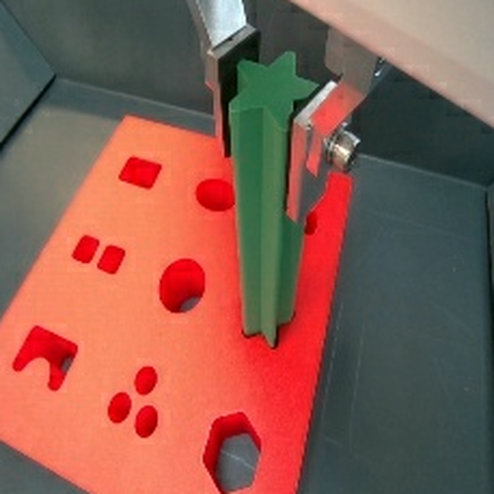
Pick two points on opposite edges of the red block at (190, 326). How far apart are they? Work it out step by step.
Physical size: about 23.1 cm
Opposite edges: (19, 294), (320, 351)
Size in pixels = sqrt((320 - 19)^2 + (351 - 294)^2) = 306 px
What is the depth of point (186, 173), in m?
0.305
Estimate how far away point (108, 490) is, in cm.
20.0
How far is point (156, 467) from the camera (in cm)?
20.4
